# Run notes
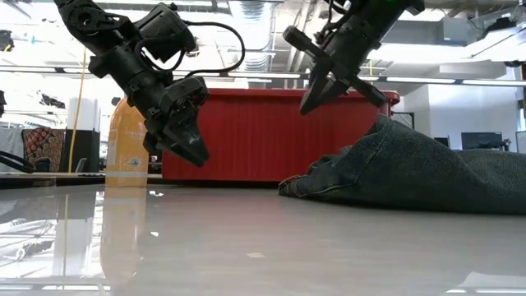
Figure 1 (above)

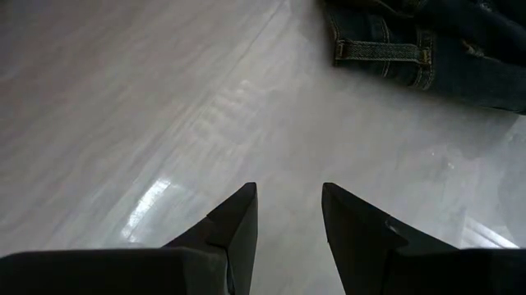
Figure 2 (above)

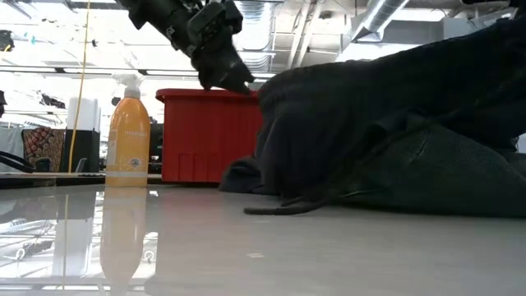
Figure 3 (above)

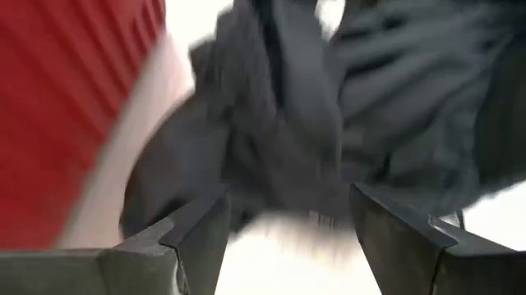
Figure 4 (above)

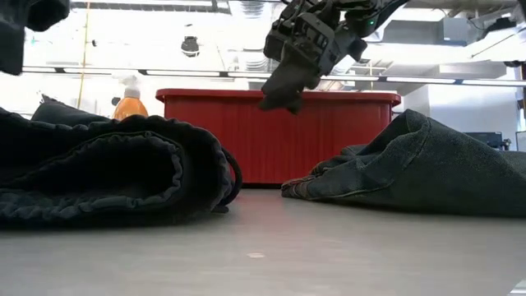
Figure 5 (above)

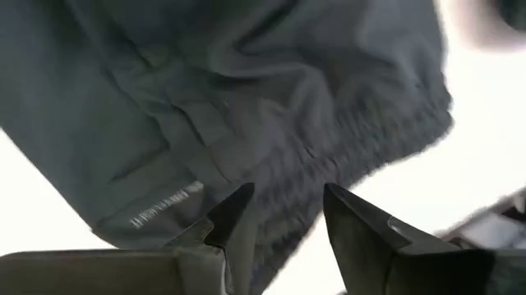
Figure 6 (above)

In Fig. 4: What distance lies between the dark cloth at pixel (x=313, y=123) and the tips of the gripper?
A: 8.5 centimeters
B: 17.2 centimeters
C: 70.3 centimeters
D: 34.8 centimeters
A
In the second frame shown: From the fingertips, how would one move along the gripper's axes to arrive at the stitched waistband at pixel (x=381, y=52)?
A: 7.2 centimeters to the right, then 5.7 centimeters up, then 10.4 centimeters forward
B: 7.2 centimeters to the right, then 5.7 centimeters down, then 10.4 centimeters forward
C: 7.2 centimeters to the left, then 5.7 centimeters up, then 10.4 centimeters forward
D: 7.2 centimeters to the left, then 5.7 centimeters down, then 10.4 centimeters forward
A
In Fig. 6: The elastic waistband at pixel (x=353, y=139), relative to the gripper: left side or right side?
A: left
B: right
B
